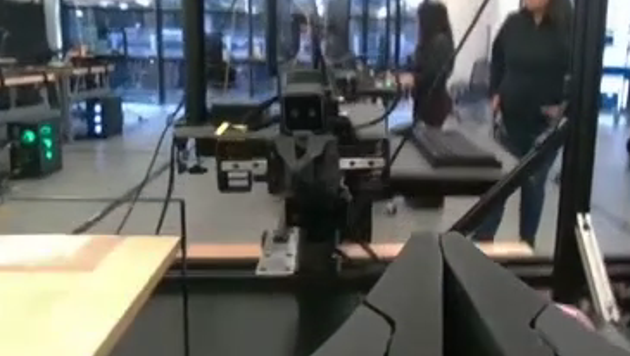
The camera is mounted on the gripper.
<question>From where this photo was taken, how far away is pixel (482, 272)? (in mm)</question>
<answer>around 84 mm</answer>
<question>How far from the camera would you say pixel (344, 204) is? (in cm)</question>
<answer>around 77.0 cm</answer>
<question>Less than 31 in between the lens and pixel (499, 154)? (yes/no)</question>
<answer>no</answer>
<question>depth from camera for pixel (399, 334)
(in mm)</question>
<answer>around 66 mm</answer>
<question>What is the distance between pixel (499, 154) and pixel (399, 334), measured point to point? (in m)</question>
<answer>around 1.314 m</answer>
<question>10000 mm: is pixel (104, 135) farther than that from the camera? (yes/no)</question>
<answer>no</answer>
